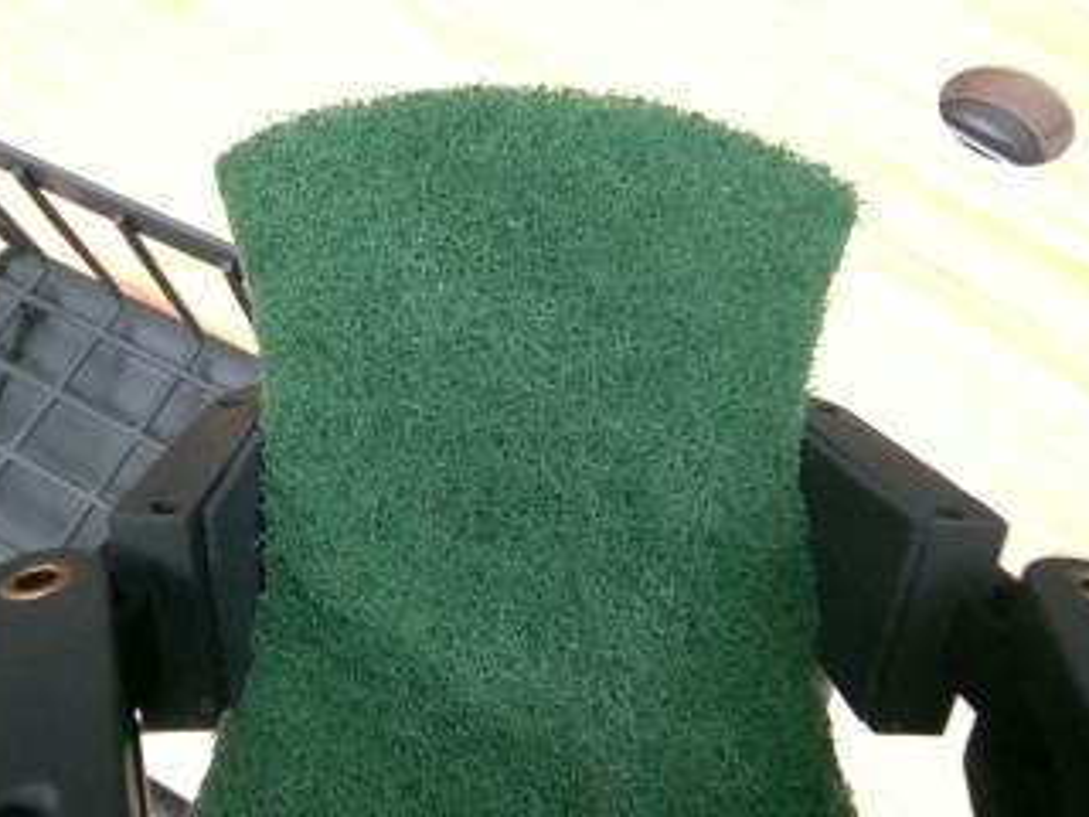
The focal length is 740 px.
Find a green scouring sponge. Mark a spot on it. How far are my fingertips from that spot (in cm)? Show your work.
Where the fingertips would meet: pixel (516, 451), depth ≈ 11.2 cm
Green scouring sponge: pixel (542, 260), depth ≈ 7.0 cm
Forward = object depth - fingertip depth = 7.0 - 11.2 = -4.2 cm
Right of the fingertips ≈ -0.1 cm
Down from the fingertips ≈ -2.0 cm
Straight-line distance = √(forward² + right² + down²) = √((-4.2)² + (-0.1)² + (-2.0)²) = 4.7 cm
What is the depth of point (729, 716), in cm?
7.3
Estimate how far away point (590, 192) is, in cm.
6.9
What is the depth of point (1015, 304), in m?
0.25
